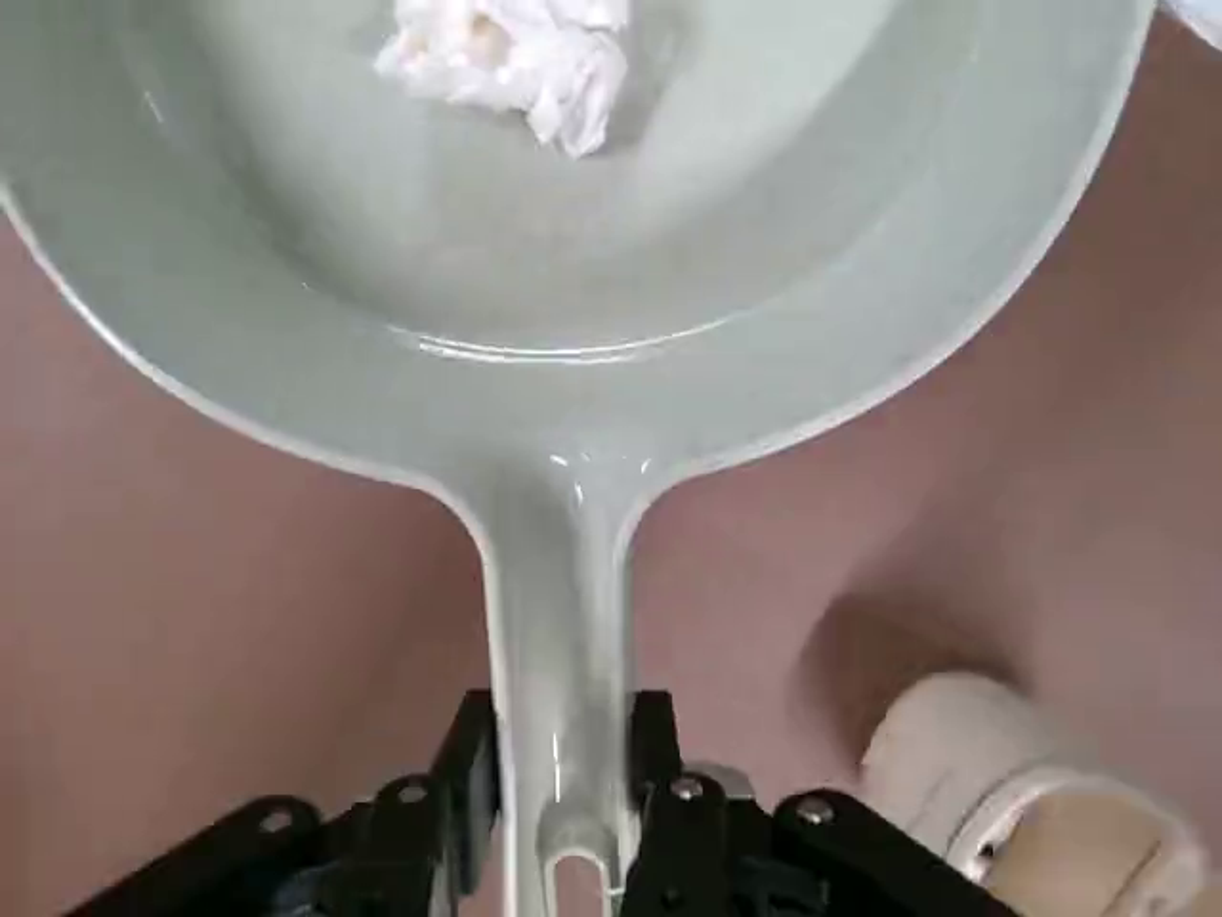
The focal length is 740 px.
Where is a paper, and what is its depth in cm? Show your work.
Pixel: (506, 56)
Edge pixels: (392, 79), (625, 79)
Size in pixels = 625 - 392 = 233 px
Actual size ≈ 5.7 cm
Depth = focal length * actual size / size in pixels = 740 * 5.7 / 233 = 18.1 cm
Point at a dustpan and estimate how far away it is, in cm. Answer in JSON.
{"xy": [571, 251], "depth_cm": 18.7}
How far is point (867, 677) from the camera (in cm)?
49.8
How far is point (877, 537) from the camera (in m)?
0.481
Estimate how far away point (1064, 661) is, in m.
0.499
